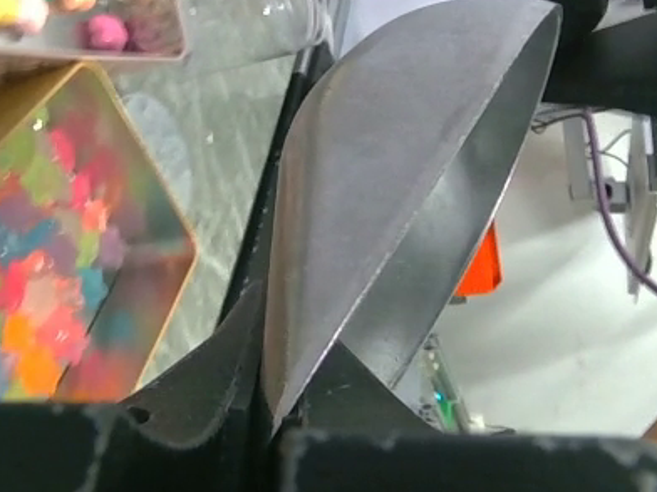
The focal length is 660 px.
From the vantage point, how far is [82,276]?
1.006 ft

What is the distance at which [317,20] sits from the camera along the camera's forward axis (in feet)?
1.38

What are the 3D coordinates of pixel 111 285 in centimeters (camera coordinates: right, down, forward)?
(-10.9, 2.0, 32.8)

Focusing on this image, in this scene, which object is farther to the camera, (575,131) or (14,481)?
(575,131)

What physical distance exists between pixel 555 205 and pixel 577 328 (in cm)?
36.8

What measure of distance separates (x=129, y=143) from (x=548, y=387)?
1523mm

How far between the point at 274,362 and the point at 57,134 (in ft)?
0.82

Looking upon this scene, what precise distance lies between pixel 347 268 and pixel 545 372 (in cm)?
160.9

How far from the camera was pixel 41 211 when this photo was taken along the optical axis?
0.28 meters

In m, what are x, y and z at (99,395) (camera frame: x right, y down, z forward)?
(-0.100, 0.065, 0.286)

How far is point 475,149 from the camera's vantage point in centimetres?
18.6

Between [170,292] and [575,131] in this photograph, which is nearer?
[170,292]

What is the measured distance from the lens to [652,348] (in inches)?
58.24

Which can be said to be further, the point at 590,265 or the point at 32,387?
the point at 590,265

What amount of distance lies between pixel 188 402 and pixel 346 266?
29 millimetres

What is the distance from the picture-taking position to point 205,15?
393 mm

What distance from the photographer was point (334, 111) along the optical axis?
0.12 meters

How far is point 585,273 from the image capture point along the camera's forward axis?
1354 mm

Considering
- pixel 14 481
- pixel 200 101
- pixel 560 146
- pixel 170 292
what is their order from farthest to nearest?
pixel 560 146 > pixel 200 101 > pixel 170 292 > pixel 14 481

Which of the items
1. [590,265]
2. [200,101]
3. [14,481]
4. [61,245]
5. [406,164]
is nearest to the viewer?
[14,481]

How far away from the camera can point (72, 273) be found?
30.0 cm

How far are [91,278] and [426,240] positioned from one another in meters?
0.19

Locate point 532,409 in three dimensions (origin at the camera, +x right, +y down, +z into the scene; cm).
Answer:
(52.1, 41.8, 170.4)
